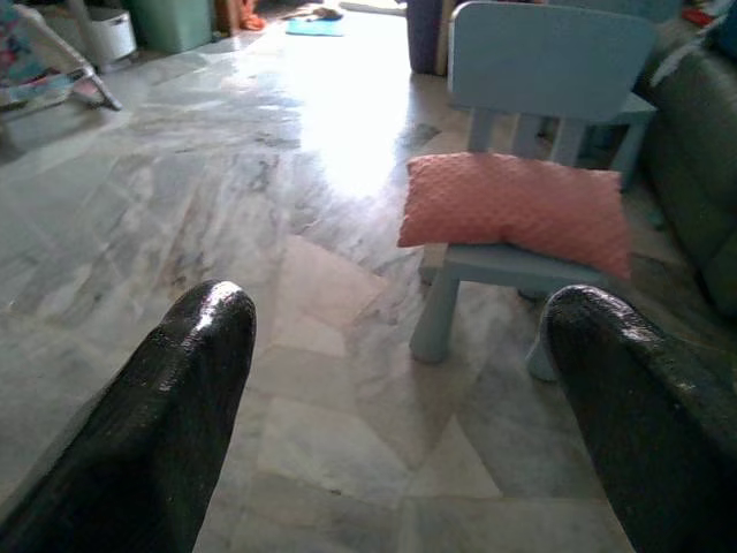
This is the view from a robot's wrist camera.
Out of the surface at (447, 528) and the surface at (196, 362), which one is the farther away? Use a full sentence.
Ranking the surface at (447, 528) and the surface at (196, 362) by depth, the farther comes out as the surface at (447, 528).
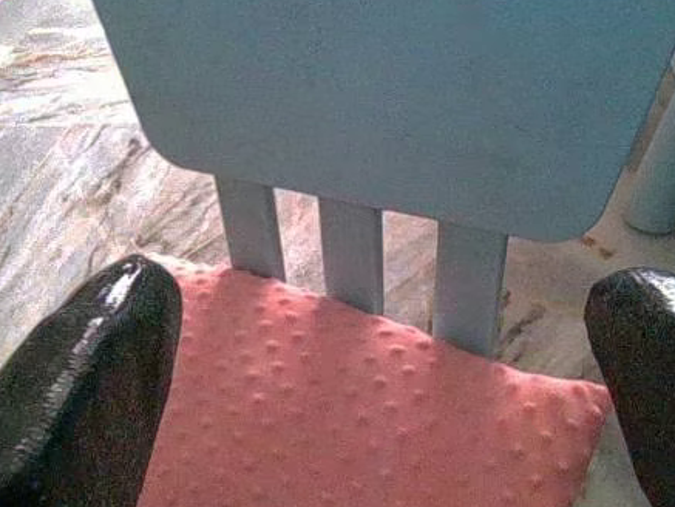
Out of the surface at (451, 359) and the surface at (51, 357), which one is the farther away? Use a full sentence.
Ranking the surface at (451, 359) and the surface at (51, 357) by depth, the farther comes out as the surface at (451, 359).
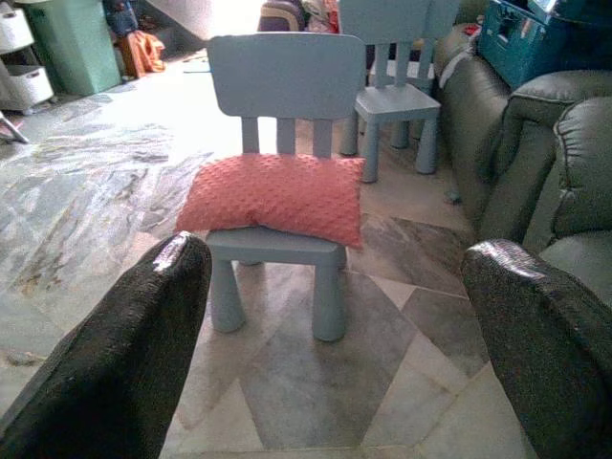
Out of the surface at (193, 192) and the surface at (148, 209), which one is the farther away? Use a full sentence.
Ranking the surface at (193, 192) and the surface at (148, 209) by depth, the farther comes out as the surface at (148, 209).
